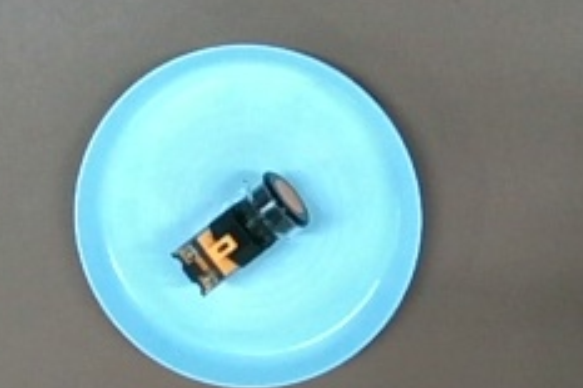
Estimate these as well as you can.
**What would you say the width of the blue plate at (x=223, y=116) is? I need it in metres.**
0.186 m

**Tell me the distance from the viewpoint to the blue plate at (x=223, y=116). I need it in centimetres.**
51.7 cm

